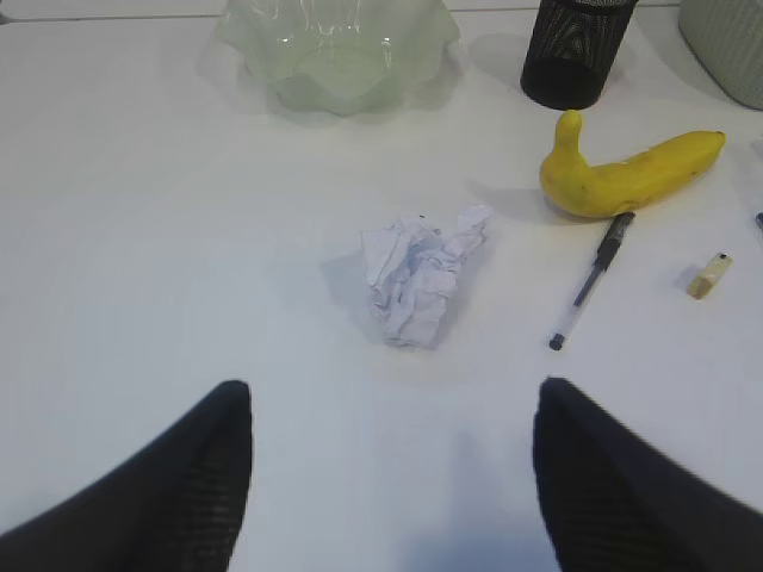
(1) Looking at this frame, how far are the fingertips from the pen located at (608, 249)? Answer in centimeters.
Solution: about 37.2 cm
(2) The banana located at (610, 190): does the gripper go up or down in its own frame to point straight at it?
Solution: down
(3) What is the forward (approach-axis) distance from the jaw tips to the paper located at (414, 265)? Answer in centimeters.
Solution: about 26.3 cm
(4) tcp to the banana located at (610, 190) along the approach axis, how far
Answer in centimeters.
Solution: about 34.0 cm
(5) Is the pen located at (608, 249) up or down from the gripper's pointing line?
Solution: down
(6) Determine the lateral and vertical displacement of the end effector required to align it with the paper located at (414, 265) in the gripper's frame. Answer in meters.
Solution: 0.017 m right, 0.066 m down
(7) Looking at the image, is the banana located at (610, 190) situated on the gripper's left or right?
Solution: right
